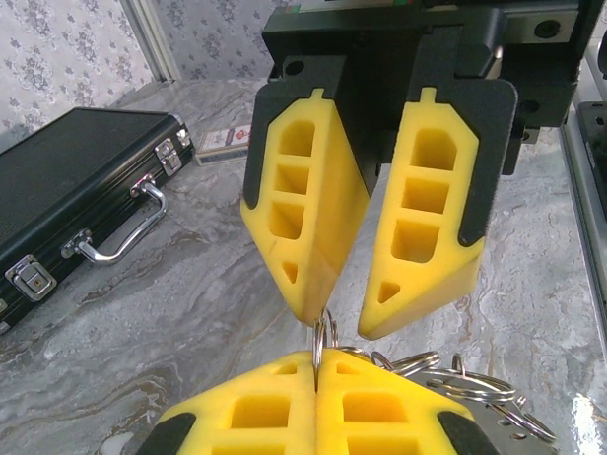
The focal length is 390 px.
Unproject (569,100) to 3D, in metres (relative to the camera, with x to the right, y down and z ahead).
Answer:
(0.079, -0.038, 0.113)

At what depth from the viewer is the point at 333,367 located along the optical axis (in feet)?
0.26

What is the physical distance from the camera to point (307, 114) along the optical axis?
110mm

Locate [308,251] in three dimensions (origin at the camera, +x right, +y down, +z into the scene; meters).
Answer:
(0.001, 0.007, 0.106)

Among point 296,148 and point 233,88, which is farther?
point 233,88

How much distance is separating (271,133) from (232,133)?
41.5cm

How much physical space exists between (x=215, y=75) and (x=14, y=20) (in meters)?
0.35

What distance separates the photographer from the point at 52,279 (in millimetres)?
361

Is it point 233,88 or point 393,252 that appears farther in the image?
point 233,88

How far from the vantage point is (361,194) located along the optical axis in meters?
0.14

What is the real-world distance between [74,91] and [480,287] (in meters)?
0.71

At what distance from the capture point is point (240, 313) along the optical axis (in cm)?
31.4

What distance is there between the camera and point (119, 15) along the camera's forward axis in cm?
74.0

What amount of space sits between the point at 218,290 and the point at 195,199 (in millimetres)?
146

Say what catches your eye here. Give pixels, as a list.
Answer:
- thin silver keyring (320, 339)

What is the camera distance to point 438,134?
9.6 cm

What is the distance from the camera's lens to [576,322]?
25.6 centimetres

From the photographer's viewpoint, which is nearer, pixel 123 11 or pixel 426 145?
pixel 426 145
